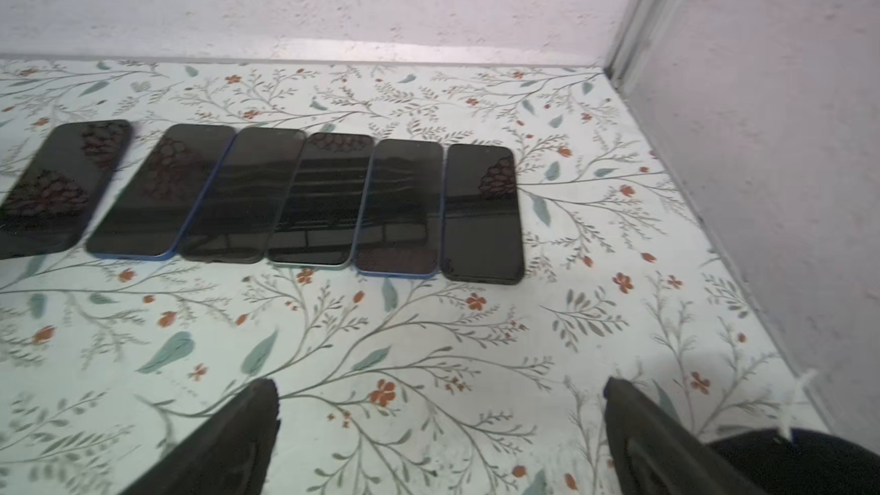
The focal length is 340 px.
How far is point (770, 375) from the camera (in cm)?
24.9
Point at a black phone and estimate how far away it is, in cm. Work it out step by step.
Pixel: (481, 222)
Endpoints: (444, 212), (519, 215)
Apparent span = √((519 - 444)² + (215 - 212)²) = 75 px
True span ≈ 6.9 cm
Depth = focal length · true span / apparent span = 340 · 6.9 / 75 = 31.3 cm
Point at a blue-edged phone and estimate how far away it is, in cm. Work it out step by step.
Pixel: (400, 235)
Endpoints: (364, 205), (442, 211)
Apparent span = √((442 - 364)² + (211 - 205)²) = 78 px
True span ≈ 7.1 cm
Depth = focal length · true span / apparent span = 340 · 7.1 / 78 = 30.9 cm
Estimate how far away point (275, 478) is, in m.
0.198
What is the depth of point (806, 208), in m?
0.295
